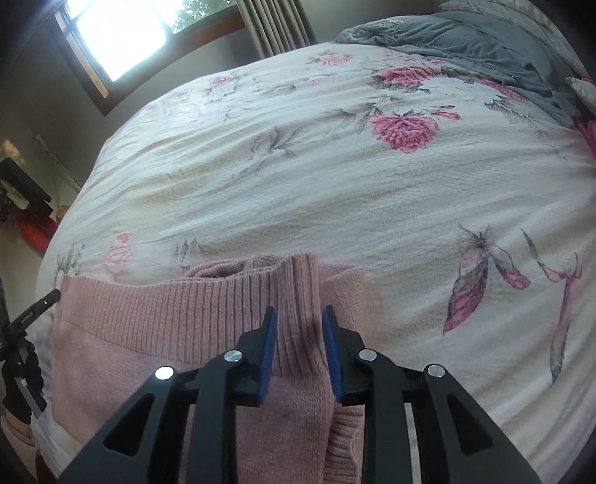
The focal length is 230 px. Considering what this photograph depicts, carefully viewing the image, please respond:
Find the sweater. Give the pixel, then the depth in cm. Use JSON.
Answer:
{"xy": [148, 328], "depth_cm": 17.9}

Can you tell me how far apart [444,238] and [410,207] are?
0.130ft

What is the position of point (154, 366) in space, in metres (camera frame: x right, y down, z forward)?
(-0.134, 0.104, 0.160)

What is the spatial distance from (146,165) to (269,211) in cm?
33.3

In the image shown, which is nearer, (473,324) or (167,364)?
(473,324)

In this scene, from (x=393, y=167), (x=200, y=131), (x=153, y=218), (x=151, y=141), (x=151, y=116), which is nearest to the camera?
(x=393, y=167)

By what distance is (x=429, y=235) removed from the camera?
15.5 cm

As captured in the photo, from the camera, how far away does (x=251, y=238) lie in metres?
0.21

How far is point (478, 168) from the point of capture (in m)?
0.16

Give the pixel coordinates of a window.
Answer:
[119, 33]

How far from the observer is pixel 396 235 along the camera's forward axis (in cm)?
16.6

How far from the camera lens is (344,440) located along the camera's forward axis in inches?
4.11

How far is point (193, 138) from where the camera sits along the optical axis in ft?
1.20

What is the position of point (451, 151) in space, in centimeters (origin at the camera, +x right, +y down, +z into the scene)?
(15.3, -10.2, 17.4)

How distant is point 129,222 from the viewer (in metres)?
0.29

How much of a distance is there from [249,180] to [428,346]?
0.810 feet

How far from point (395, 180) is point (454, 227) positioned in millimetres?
68

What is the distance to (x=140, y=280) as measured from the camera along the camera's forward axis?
23.3cm

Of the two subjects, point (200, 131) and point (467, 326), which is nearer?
point (467, 326)
